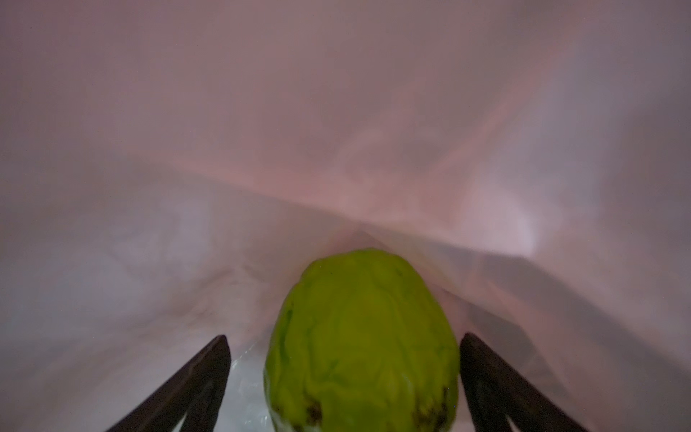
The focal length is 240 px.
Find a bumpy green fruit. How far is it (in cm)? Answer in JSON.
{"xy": [361, 369], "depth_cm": 7.6}
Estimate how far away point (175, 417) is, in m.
0.07
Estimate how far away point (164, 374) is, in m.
0.15
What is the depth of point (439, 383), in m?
0.08
